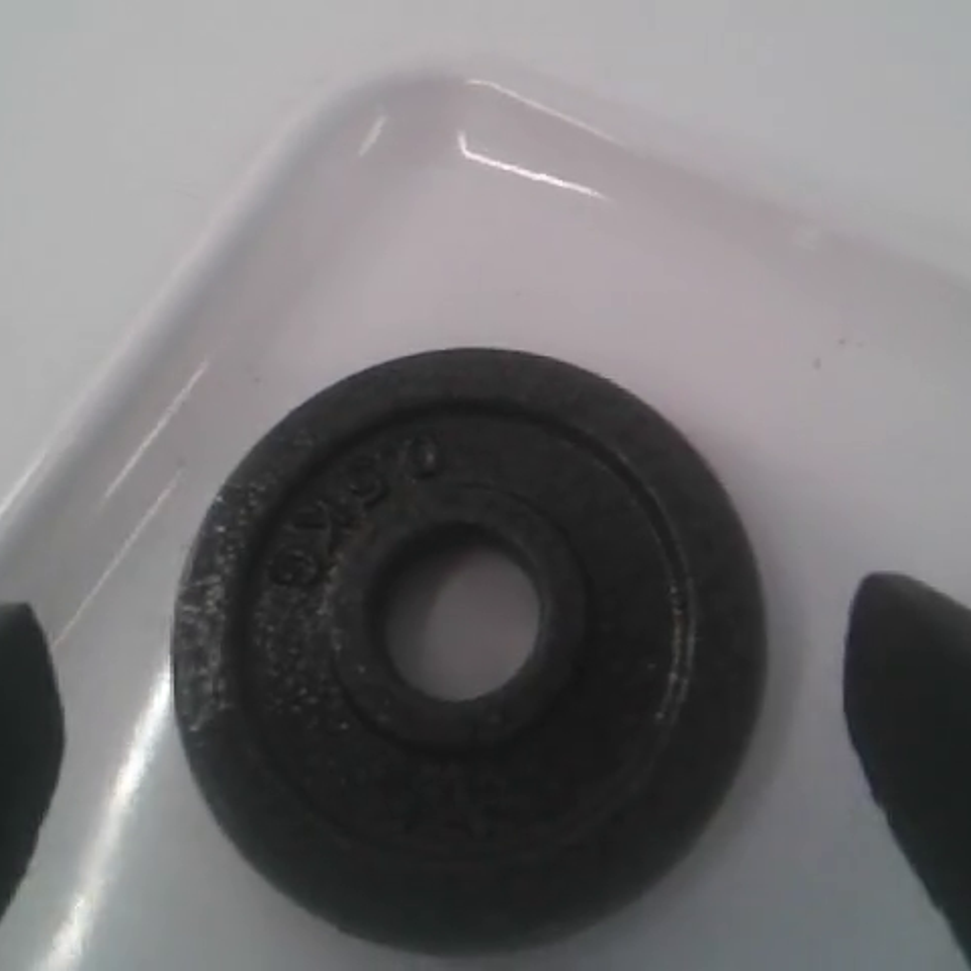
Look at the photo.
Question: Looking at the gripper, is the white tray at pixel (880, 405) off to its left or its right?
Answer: Right

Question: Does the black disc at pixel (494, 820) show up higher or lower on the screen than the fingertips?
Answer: Lower

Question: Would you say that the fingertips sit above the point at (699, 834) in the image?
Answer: Yes

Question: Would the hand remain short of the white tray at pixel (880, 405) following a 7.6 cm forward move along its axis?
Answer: No

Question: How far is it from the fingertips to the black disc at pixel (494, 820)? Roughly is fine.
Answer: 3 cm

